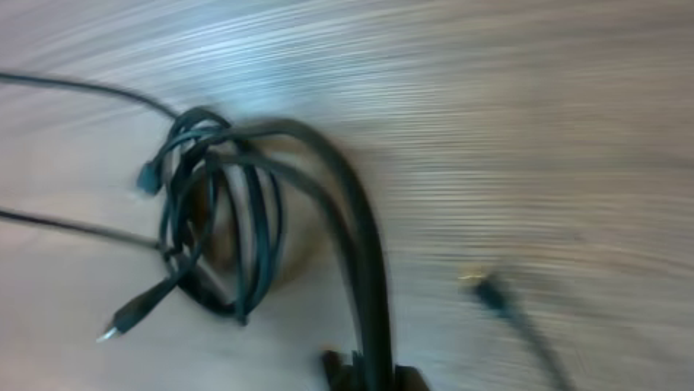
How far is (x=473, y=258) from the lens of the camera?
244 mm

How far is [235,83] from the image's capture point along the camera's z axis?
0.306 m

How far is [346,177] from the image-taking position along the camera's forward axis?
0.268 m

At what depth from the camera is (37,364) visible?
450mm

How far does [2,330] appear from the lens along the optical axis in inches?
18.51

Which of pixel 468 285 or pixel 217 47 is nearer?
pixel 468 285

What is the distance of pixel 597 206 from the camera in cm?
21.4

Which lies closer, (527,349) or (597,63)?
(597,63)

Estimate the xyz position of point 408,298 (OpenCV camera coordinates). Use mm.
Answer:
(36, 58, 265)

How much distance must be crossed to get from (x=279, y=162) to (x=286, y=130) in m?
0.020

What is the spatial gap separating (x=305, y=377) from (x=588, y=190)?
0.206m

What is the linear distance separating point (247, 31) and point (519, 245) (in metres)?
0.204

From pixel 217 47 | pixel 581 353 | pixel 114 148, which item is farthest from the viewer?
pixel 114 148

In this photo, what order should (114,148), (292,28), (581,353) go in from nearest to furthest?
(581,353), (292,28), (114,148)

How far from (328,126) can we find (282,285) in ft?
0.347

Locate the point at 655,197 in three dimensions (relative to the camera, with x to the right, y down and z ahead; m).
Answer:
(0.139, 0.001, 0.202)

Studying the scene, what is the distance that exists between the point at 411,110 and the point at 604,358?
0.158 metres

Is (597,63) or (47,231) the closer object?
(597,63)

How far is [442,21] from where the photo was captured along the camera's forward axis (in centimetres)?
24.0

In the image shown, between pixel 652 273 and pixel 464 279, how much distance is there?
0.089 metres

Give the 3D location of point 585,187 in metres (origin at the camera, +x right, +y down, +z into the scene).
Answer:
(0.113, -0.004, 0.215)

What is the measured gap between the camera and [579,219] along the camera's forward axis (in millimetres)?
218

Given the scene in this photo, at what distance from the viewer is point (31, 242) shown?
42.9cm
